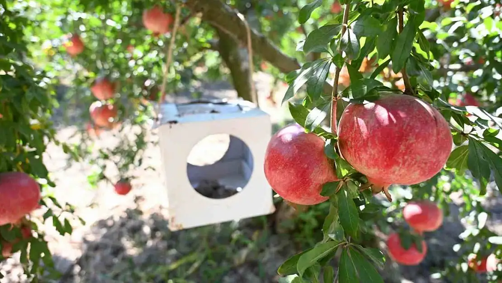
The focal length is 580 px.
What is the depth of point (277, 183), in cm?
57.4
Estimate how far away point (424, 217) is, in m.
1.147
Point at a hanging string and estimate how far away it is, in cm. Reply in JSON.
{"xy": [168, 61], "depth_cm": 88.5}
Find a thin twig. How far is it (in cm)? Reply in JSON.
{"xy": [338, 73], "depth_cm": 53.8}
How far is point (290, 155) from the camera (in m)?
0.565
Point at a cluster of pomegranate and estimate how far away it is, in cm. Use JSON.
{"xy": [372, 154], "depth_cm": 51.3}
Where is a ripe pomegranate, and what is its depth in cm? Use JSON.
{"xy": [395, 140], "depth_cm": 51.0}
